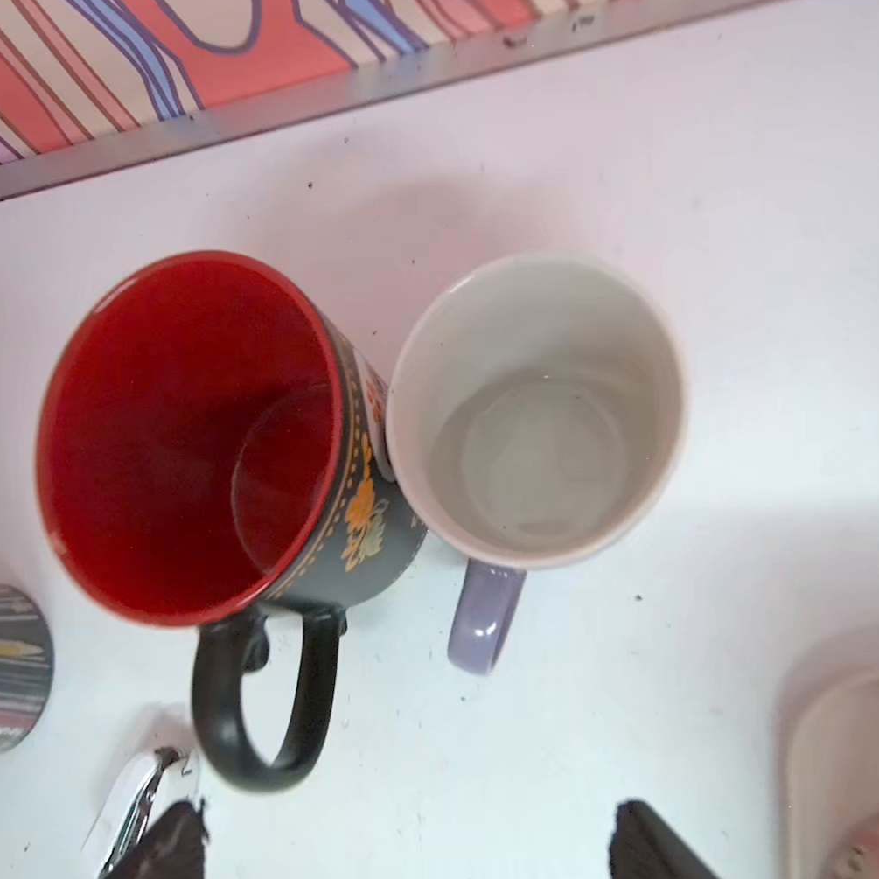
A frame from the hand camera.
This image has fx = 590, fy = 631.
Input: With the camera turned upside down around its lens axis, which side of the black mug at x=198, y=436 would the lavender mug at x=533, y=409 be on, left or right?
Output: Left.
Input: To carry something from the lavender mug at x=533, y=409 over to the black mug at x=198, y=436, which direction in the camera image does the arm travel, right or left?
Output: Left.
